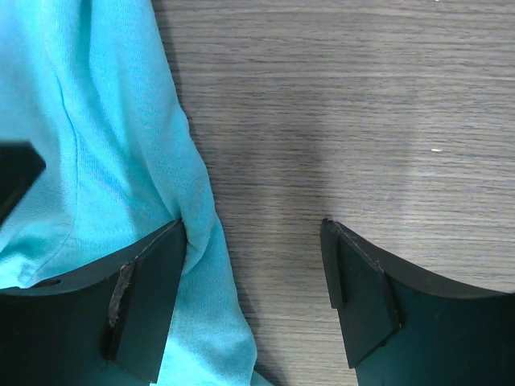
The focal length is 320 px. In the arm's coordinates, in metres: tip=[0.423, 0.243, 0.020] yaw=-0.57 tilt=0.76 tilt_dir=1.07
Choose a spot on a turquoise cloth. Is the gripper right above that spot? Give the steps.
Turquoise cloth: at (88, 92)
Going straight down, the gripper lands at: (253, 229)
Error right in the image ≈ -0.065 m
Error up in the image ≈ 0.061 m
Image right, in the arm's axes = (cos(yaw), sin(yaw)) = (cos(-0.57), sin(-0.57)) = (0.842, -0.540)
Image up, in the arm's axes = (-sin(yaw), cos(yaw)) = (0.540, 0.842)
Move = error right × image right + error up × image up = -0.065 × (0.842, -0.540) + 0.061 × (0.540, 0.842) = (-0.022, 0.086) m
New position = tip + move = (0.423, 0.243) + (-0.022, 0.086) = (0.401, 0.329) m
Distance to move = √((-0.022)² + 0.086²) = 0.089 m
Lined up (within 0.02 m)? 0.089 ≥ 0.02, so no
